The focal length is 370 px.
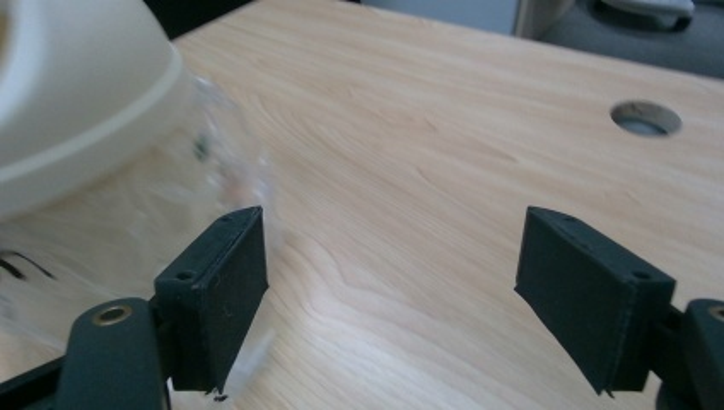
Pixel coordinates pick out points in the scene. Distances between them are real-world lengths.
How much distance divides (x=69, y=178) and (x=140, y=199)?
0.084 ft

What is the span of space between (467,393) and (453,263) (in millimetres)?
77

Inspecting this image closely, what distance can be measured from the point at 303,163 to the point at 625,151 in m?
0.26

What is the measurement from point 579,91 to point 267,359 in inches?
13.59

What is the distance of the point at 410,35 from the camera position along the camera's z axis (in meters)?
0.45

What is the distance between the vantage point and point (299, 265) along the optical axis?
0.25 metres

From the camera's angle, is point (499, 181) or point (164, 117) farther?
point (499, 181)

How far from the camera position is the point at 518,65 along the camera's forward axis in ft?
1.25

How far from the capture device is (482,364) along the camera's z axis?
19.5 centimetres

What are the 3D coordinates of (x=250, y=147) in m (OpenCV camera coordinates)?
(-0.068, -0.035, 0.228)

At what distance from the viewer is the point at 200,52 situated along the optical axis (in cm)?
49.3

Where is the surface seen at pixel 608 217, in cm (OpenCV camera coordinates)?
(16.5, 0.9, 24.6)

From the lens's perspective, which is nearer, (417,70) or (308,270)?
(308,270)

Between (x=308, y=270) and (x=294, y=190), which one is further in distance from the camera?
(x=294, y=190)

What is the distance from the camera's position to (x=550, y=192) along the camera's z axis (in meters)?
0.27

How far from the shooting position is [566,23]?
1.62m

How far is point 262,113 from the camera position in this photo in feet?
1.24

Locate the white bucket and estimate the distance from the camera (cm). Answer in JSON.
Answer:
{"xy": [75, 94], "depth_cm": 12.2}
